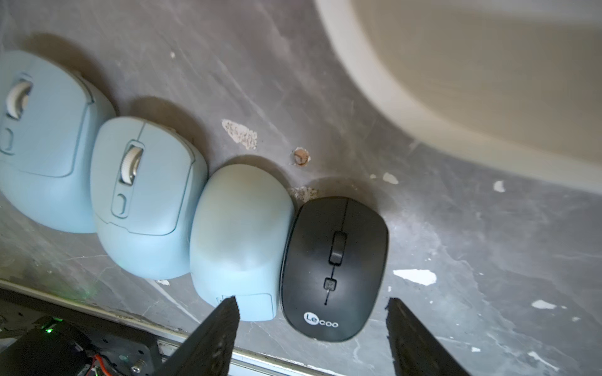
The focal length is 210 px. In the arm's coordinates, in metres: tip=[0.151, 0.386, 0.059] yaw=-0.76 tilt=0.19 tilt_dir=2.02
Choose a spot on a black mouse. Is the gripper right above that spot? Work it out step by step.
Black mouse: at (335, 259)
Spot straight below the gripper: (312, 272)
Gap right in the picture ≈ 0.012 m
Gap up in the picture ≈ 0.008 m
Picture right, in the arm's axes = (cos(yaw), sin(yaw)) = (cos(-0.76), sin(-0.76)) = (0.725, -0.689)
Picture up, in the arm's axes = (-sin(yaw), cos(yaw)) = (0.689, 0.725)
Move = gap right × picture right + gap up × picture up = 0.012 × (0.725, -0.689) + 0.008 × (0.689, 0.725) = (0.014, -0.002) m
Target = tip + move = (0.151, 0.386) + (0.014, -0.002) = (0.165, 0.384) m
Distance to move = √(0.014² + (-0.002)²) = 0.014 m
Lined up (within 0.02 m)? 0.014 < 0.02, so yes
